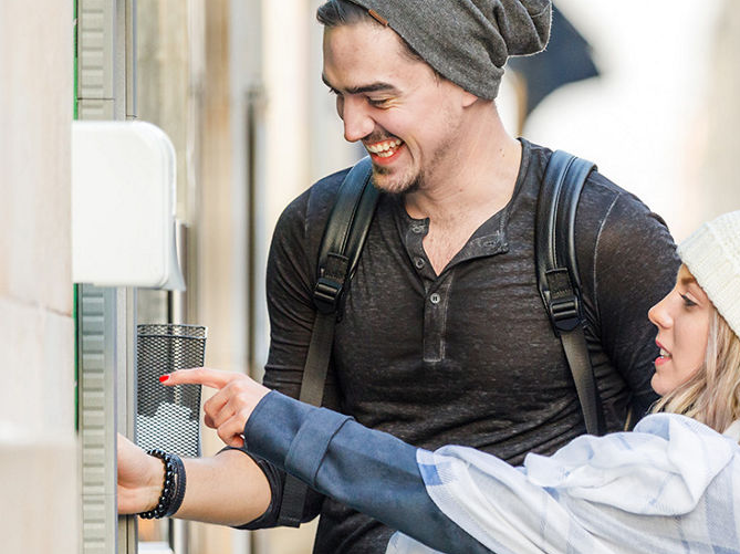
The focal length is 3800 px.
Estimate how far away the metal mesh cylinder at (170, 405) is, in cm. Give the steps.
Opposite edges: (173, 323), (167, 454)
True size ≈ 19.2 cm
Size in the image = √((173 - 167)² + (454 - 323)²) = 131 px
Distance from the camera = focal length · true size / size in the image = 3800 · 19.2 / 131 = 556.9 cm
